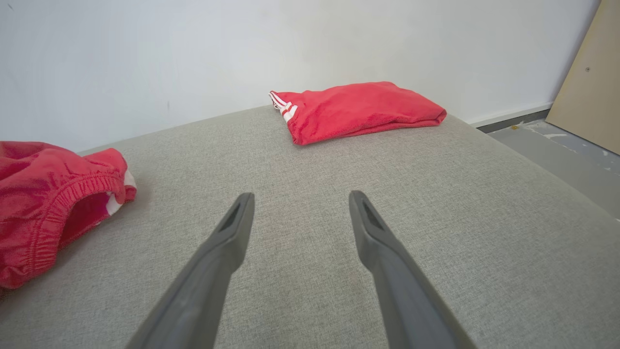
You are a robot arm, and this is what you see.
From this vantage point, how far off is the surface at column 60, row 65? 18.1 in.
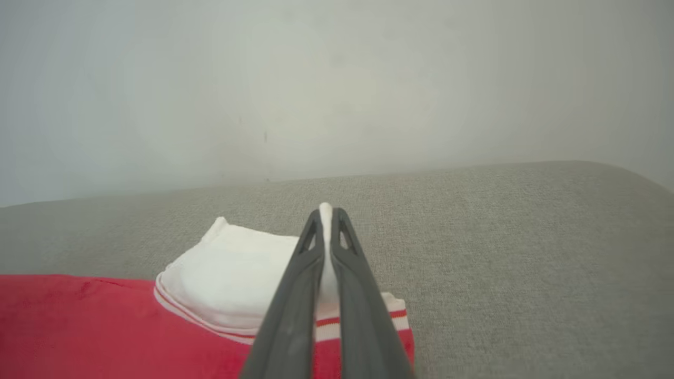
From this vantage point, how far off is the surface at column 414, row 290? 7.1 in.
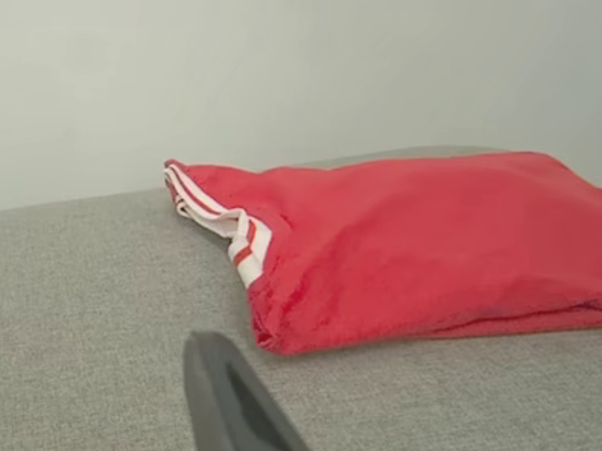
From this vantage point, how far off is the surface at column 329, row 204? 14.8 in.
